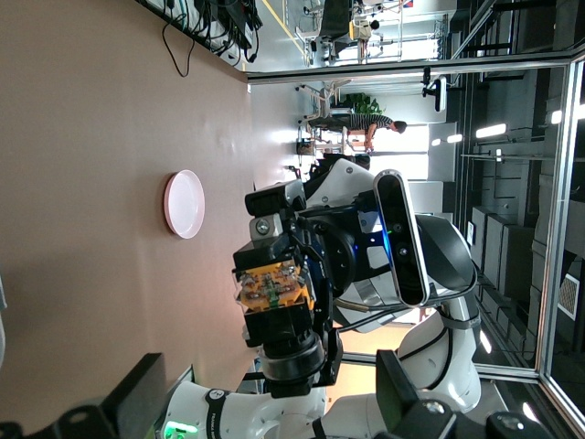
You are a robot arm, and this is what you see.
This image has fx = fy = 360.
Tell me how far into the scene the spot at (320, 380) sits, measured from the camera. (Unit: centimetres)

23.4 centimetres.

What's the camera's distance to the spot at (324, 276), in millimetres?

267 millimetres.

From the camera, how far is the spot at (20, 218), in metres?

0.520 metres.

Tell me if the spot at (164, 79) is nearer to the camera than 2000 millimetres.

Yes.

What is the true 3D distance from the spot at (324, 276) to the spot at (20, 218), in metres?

0.500 metres.

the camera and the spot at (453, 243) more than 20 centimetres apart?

Yes.

